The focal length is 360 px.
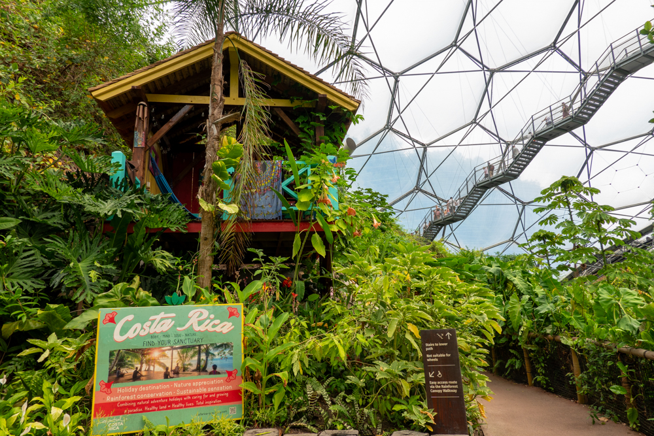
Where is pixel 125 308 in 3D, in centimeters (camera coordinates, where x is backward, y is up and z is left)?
(-374, -92, 207)

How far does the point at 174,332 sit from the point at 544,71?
22718 millimetres

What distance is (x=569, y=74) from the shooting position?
63.6 feet

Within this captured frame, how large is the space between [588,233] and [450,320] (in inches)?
164

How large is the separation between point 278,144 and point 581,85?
14.9 metres

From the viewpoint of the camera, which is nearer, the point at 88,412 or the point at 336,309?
the point at 88,412

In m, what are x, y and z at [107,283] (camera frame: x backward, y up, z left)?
(-4.41, -0.79, 2.65)

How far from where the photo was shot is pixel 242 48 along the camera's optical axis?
763cm

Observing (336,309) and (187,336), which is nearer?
(187,336)

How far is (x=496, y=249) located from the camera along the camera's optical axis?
2466 cm

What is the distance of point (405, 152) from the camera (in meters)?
22.5

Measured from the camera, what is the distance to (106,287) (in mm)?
5457

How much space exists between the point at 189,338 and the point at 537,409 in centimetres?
500

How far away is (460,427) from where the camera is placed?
11.7 ft

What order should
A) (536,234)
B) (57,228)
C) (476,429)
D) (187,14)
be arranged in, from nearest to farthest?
1. (476,429)
2. (57,228)
3. (187,14)
4. (536,234)

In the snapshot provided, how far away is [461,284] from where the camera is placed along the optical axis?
4758mm

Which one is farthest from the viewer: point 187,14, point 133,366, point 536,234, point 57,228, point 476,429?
point 536,234

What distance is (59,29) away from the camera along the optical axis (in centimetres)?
1216

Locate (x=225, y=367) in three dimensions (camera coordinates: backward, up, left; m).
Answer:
(-3.77, -1.54, 1.05)

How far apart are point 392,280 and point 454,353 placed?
1098mm

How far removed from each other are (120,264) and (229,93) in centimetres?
488

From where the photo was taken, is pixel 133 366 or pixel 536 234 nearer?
pixel 133 366

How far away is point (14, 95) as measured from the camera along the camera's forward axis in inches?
353
